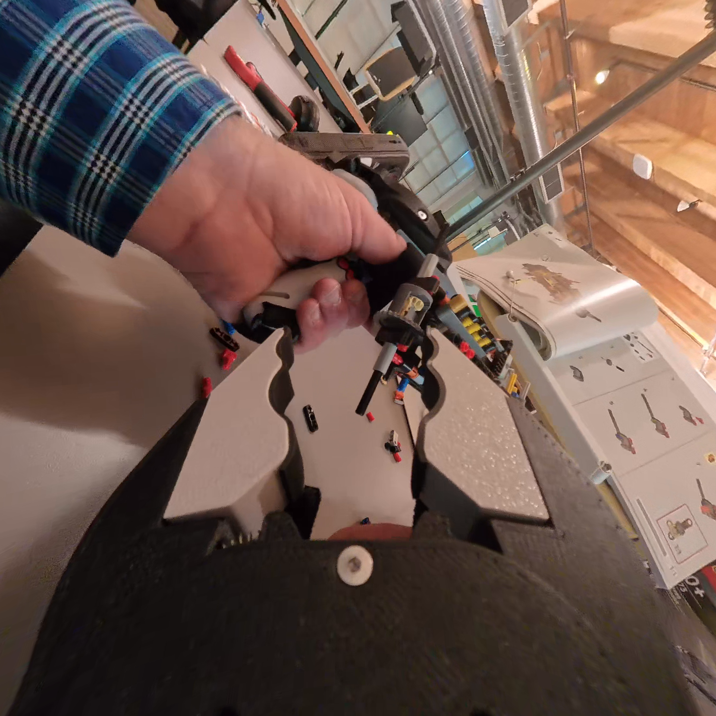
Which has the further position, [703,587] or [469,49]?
[469,49]

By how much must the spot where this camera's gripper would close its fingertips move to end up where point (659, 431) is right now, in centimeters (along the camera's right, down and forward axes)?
(35.5, 10.1, 20.2)

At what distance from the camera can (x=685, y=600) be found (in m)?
0.38

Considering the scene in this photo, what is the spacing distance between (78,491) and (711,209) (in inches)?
212.80

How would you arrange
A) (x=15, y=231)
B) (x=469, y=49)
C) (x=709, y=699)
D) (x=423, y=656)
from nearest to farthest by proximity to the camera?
(x=423, y=656) → (x=15, y=231) → (x=709, y=699) → (x=469, y=49)

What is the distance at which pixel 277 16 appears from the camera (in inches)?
128.82

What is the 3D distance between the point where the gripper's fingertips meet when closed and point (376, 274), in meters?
0.05

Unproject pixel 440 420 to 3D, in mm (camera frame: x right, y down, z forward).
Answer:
(23, 17, 83)

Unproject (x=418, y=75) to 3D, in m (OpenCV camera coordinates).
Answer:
(0.345, -1.606, 1.710)

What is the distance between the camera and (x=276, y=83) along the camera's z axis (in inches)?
32.52

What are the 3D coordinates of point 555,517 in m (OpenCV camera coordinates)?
(0.040, 0.032, 0.061)

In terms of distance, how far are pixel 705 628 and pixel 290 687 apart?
606 mm

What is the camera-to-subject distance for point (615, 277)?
1.398 feet

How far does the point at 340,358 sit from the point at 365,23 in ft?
20.83

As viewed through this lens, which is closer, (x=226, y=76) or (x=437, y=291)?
(x=437, y=291)

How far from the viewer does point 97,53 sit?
9.3 cm

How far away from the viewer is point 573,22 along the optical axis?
3319mm

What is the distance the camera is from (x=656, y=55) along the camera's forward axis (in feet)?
9.66

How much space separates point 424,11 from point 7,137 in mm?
6633

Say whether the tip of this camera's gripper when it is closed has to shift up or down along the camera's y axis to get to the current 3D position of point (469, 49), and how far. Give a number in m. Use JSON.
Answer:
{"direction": "up", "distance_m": 4.560}

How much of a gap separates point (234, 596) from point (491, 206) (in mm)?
1335

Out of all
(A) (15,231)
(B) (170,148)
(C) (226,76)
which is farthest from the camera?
(C) (226,76)

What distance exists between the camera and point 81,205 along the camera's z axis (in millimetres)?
108

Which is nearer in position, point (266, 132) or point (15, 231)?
point (15, 231)

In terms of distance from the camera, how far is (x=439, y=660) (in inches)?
1.58

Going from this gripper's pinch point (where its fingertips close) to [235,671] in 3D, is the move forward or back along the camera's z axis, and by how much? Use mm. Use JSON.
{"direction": "back", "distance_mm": 113}

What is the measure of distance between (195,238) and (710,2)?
170.2cm
